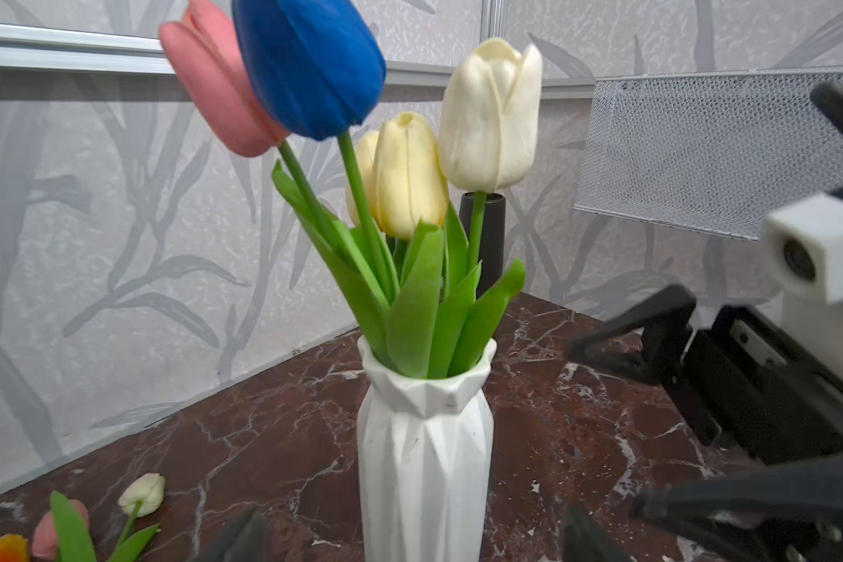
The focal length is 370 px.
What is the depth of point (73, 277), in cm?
41.8
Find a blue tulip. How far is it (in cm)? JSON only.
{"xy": [308, 43], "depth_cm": 9.1}
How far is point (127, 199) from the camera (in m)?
0.431
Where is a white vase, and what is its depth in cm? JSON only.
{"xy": [426, 423], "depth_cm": 18.0}
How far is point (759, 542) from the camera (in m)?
0.165
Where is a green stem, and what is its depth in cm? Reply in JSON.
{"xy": [367, 223], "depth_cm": 14.1}
